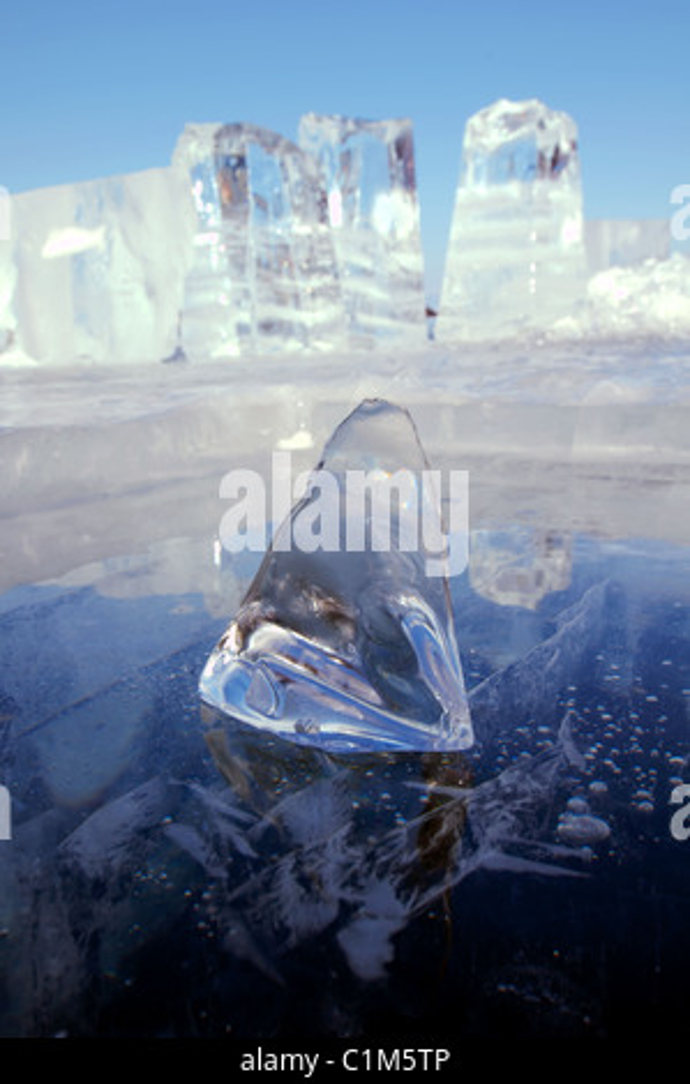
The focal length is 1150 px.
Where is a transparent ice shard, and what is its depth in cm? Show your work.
Pixel: (349, 607)
Opposite edges: (326, 746), (381, 404)
Span in the image = sqrt((381 - 326)^2 + (746 - 404)^2) = 346 px
True span: about 24.0 cm
Depth = focal length * true span / span in the image = 1150 * 24.0 / 346 = 79.8 cm
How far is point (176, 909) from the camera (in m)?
0.612
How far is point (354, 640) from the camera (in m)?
0.787
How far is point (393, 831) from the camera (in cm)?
66.0
